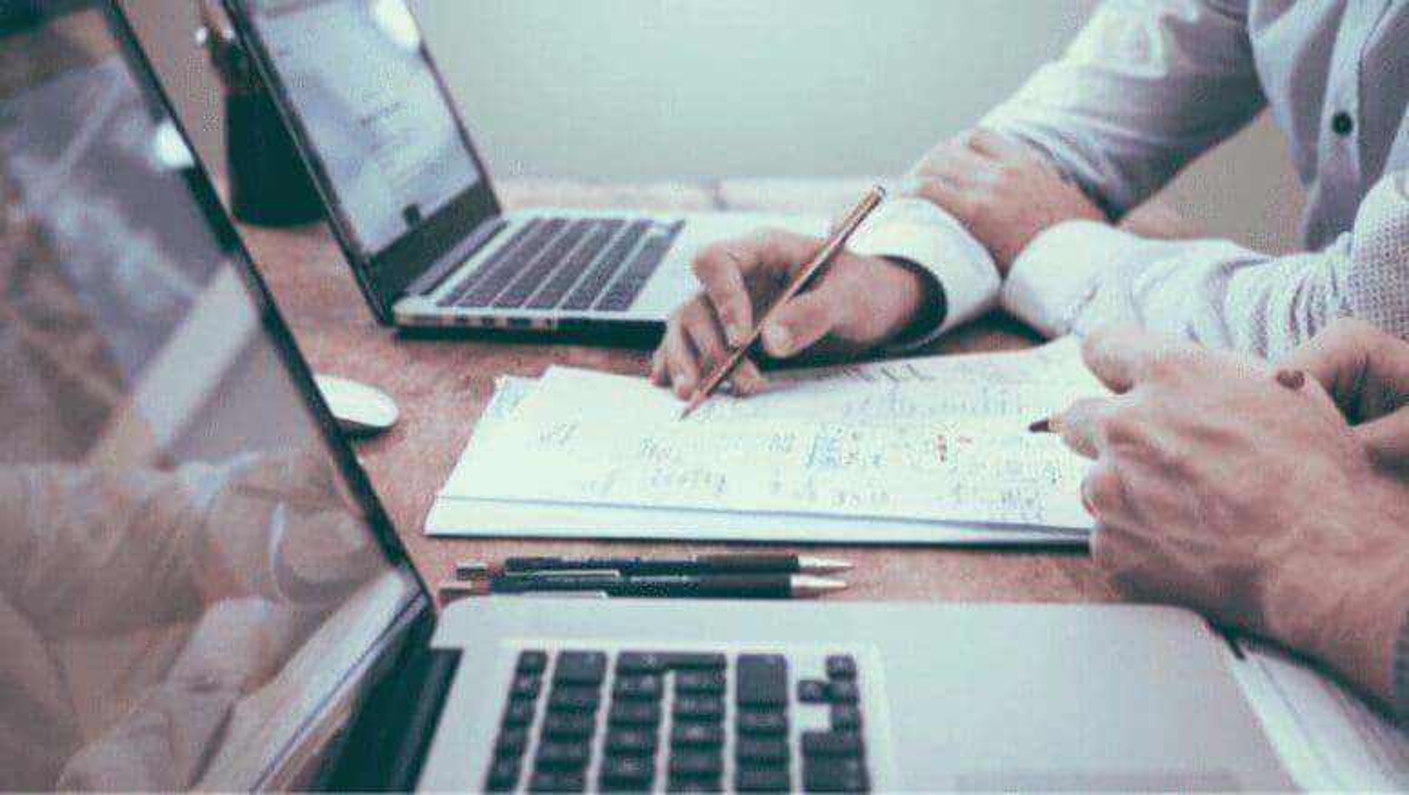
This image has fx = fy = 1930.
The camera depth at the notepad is 0.788 meters.
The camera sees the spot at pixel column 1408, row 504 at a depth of 0.700 meters.
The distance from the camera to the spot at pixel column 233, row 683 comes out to 0.618 meters.
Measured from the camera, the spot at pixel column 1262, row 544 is 0.690 meters away.
